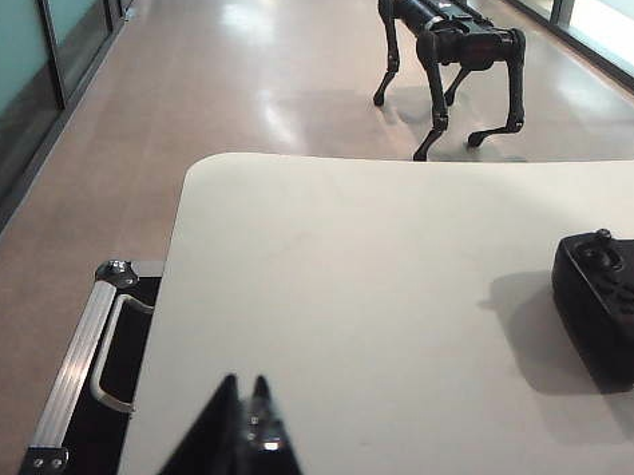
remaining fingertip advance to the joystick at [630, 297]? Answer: roughly 21.9 centimetres
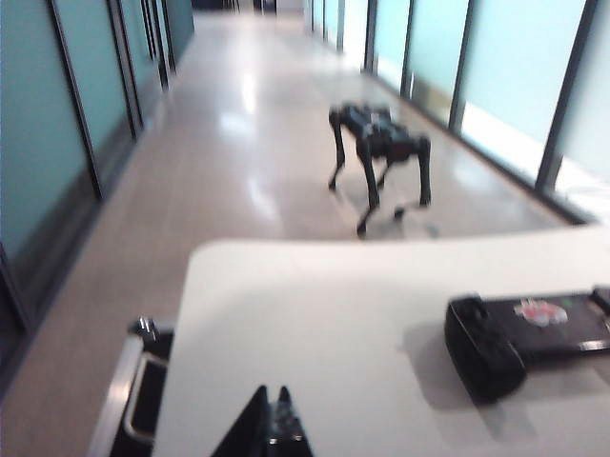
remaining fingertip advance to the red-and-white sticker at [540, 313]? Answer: roughly 28.7 centimetres
